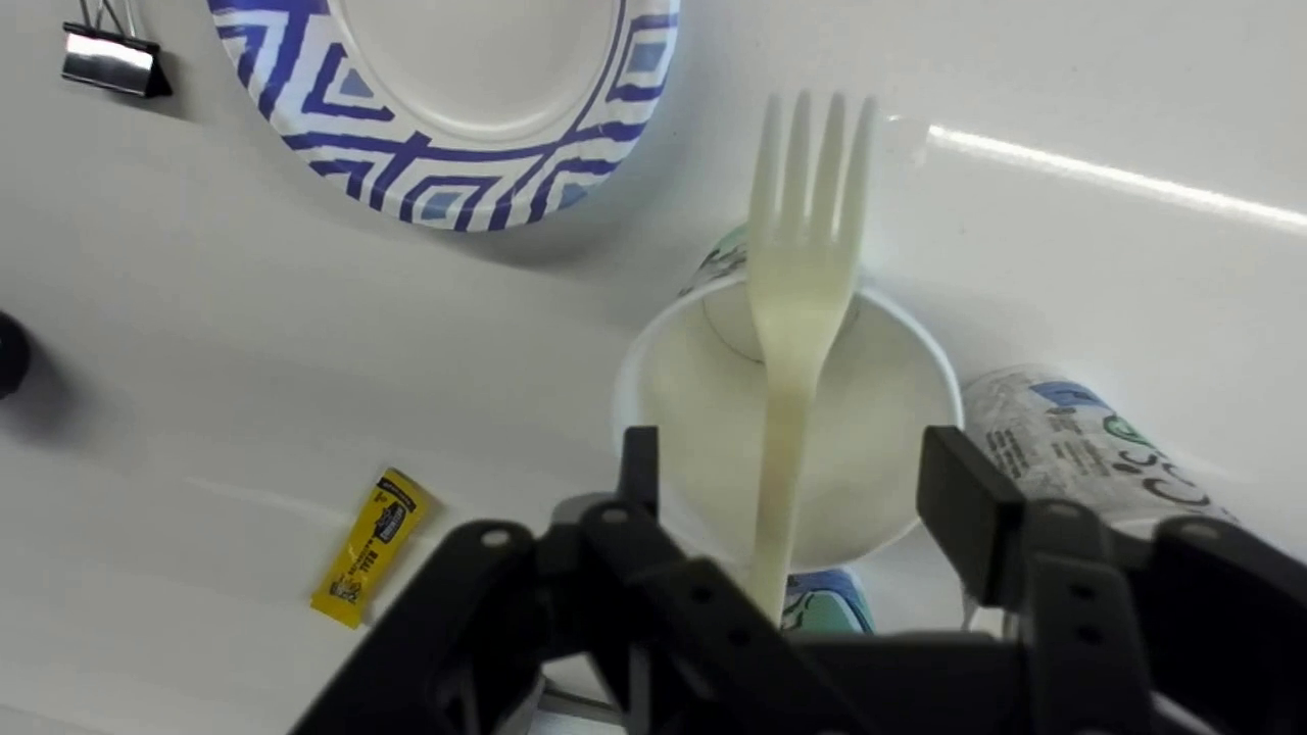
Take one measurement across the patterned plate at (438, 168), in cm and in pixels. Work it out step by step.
Physical size ≈ 12.9 cm
Edge pixels: (262, 116), (652, 116)
Size in the image = 652 - 262 = 390 px
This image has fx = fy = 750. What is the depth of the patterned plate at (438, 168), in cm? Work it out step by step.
Depth = focal length * physical size / size in the image = 750 * 12.9 / 390 = 24.8 cm
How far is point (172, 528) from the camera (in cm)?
39.7
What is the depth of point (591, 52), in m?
0.255
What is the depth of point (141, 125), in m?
0.296
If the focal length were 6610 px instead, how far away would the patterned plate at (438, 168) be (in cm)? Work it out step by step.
Depth = focal length * physical size / size in the image = 6610 * 12.9 / 390 = 218.6 cm
